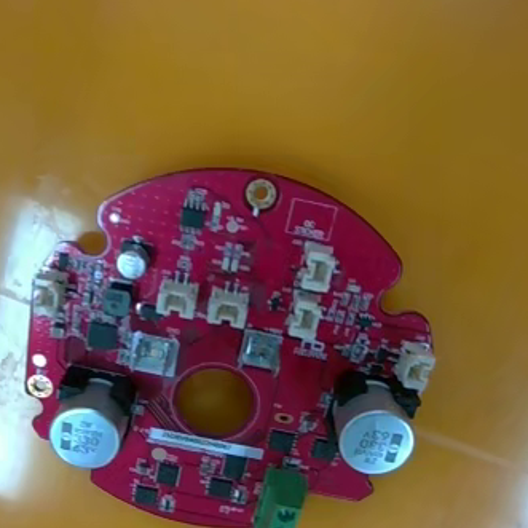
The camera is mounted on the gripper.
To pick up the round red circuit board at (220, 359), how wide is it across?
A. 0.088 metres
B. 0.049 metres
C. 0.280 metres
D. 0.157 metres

A. 0.088 metres

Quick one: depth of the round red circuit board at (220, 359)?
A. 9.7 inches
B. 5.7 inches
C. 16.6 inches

B. 5.7 inches

